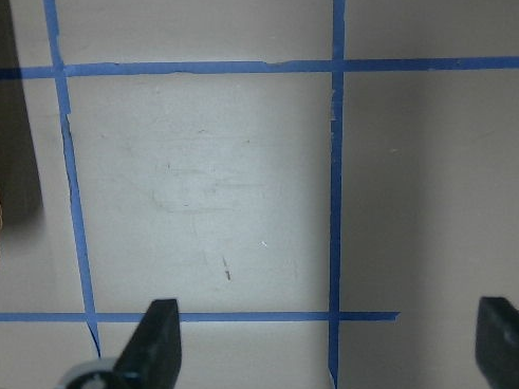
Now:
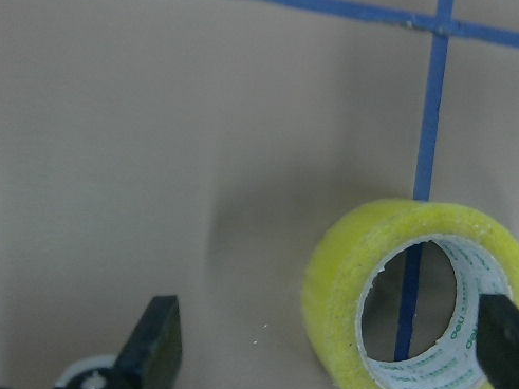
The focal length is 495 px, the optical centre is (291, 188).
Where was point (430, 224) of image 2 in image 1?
out of view
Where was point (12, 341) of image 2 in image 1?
[378, 8]
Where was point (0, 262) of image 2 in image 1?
out of view
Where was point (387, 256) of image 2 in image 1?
out of view
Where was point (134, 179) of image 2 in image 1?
out of view
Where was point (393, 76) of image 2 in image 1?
out of view
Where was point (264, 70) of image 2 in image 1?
out of view
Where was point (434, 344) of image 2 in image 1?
out of view
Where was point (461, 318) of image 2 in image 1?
out of view
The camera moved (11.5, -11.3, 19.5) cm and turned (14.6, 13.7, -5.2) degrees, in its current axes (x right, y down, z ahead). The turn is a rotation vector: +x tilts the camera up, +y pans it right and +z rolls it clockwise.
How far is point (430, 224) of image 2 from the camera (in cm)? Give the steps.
In image 1: out of view, so can't triangulate
Estimated depth ≈ 23.1 cm
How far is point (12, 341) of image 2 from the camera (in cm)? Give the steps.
In image 1: (378, 8)
Lens distortion: small
Corrected for the turn = (378, 8) rotated by (-14.6, -13.7, 5.2) degrees = (266, 146)
Shift in x = 266 − 12 = 254 px
Pixels from centre = 266 − 291 = -25 px
Depth = (focal length × move right − pixels from centre × move ahead) / shift = (495 × 11.5 − (-25) × 19.5) / 254 = (5692.5 − (-487.5)) / 254 = 6180 / 254 = 24.3 cm
